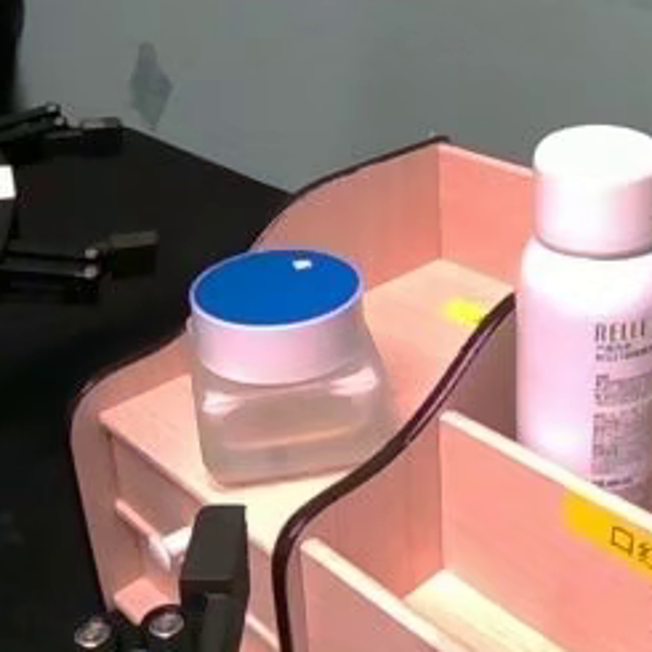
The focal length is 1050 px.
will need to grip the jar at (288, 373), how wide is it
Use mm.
approximately 57 mm

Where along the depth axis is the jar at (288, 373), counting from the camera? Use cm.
approximately 30.9 cm

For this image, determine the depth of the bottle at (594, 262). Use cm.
approximately 28.0 cm

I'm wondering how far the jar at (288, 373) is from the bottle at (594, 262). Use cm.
approximately 9.6 cm

